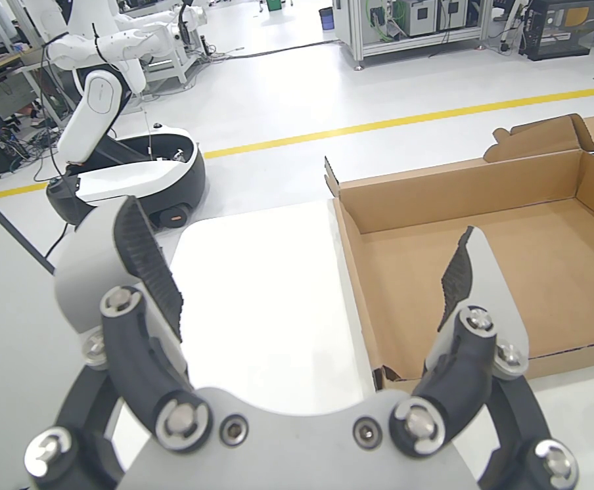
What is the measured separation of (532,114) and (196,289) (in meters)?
2.22

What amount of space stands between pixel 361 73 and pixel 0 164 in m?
3.14

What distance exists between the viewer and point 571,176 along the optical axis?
374 millimetres

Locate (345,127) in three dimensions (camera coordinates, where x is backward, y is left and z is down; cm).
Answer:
(-199.5, -31.8, -76.7)

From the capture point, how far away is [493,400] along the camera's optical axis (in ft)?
0.27

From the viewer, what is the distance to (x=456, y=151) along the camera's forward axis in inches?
64.45

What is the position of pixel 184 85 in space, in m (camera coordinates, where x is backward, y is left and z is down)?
(-3.159, 1.196, -1.696)

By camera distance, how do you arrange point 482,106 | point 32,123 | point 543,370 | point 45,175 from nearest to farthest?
point 543,370 < point 482,106 < point 45,175 < point 32,123

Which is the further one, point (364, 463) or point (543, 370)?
point (543, 370)

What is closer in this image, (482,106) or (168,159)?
(168,159)

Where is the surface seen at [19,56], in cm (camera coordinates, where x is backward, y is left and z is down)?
(-266.9, 266.6, -177.9)

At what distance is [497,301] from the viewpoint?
0.09m

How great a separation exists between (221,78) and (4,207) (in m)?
2.19

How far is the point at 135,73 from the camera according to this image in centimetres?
125.3

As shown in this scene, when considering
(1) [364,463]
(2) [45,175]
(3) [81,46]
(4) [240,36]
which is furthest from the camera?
(4) [240,36]

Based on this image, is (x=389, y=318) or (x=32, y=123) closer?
(x=389, y=318)

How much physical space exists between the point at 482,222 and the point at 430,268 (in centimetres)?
10.4

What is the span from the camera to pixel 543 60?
225.4 centimetres

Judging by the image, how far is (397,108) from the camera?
2065 millimetres

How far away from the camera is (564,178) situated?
37.6cm

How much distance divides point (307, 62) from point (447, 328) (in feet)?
11.23

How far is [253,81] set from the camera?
2877 mm

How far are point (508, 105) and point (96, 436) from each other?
96.32 inches
